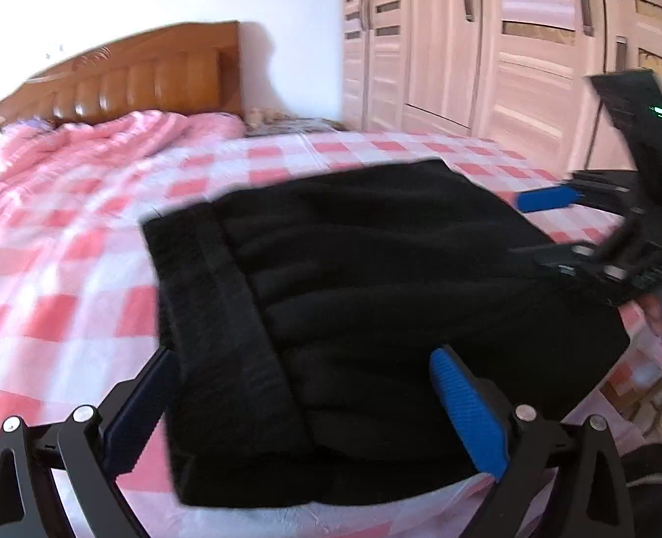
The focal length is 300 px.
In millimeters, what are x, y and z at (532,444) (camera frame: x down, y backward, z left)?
(41, -51, -48)

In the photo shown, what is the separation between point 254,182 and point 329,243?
258mm

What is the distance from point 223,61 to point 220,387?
179.2 centimetres

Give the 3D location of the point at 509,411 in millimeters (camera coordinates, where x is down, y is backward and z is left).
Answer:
(39, -67, -50)

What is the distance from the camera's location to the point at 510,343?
12.7 centimetres

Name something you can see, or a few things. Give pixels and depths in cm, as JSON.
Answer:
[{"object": "checked bedsheet", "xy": [75, 256], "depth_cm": 25.5}, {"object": "black pants", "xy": [355, 314], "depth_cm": 12.6}]

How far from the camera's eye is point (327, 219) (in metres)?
0.201

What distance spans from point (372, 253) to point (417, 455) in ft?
0.352

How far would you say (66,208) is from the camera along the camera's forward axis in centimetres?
35.9

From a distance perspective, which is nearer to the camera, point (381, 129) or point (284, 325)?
point (284, 325)

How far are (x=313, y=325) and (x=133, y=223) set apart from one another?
303 mm

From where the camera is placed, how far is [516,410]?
65 mm

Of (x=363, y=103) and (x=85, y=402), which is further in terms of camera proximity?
(x=363, y=103)

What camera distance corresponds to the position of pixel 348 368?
0.366ft

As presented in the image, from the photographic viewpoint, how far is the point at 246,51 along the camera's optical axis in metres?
1.410

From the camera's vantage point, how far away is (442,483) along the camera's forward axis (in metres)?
0.089

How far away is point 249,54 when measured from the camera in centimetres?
142.7

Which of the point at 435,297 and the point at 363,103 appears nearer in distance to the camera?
the point at 435,297
